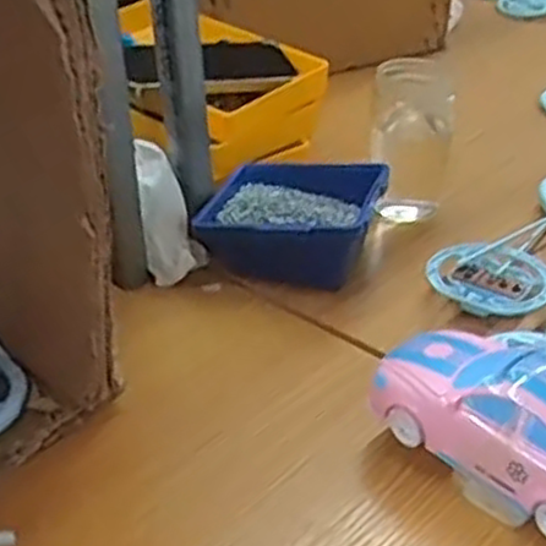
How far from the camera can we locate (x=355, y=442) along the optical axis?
57.1 cm

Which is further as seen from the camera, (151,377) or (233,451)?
(151,377)

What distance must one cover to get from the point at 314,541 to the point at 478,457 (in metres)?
0.108

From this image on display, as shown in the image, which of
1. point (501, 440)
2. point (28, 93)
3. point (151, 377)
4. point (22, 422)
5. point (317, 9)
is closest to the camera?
point (501, 440)

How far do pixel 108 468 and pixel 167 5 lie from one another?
32.1 cm

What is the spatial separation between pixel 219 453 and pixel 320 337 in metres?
0.131

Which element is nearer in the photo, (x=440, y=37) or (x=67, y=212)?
(x=67, y=212)

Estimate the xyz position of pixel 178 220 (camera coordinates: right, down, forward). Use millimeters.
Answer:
(-72, -40, 712)

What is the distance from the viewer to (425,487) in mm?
529

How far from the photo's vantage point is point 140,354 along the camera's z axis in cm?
66.0

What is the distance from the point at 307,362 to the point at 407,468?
0.419 ft

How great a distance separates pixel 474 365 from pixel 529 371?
41 mm

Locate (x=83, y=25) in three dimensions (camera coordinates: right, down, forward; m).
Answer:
(-0.094, -0.126, 0.477)

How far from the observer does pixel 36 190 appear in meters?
0.556

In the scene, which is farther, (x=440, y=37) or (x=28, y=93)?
(x=440, y=37)

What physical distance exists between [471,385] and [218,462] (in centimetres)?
18.2

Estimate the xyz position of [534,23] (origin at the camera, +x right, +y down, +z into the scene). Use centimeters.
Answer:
(37.0, -35.2, 120.5)

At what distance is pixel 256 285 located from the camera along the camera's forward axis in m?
0.717

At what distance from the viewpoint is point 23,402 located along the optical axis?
0.579m

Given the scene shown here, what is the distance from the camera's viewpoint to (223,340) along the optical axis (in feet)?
2.187

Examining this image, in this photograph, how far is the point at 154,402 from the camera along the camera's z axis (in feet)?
2.029

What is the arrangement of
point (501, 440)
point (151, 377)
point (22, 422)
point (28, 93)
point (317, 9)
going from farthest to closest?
point (317, 9) > point (151, 377) > point (22, 422) > point (28, 93) > point (501, 440)

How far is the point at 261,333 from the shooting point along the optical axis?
2.203ft
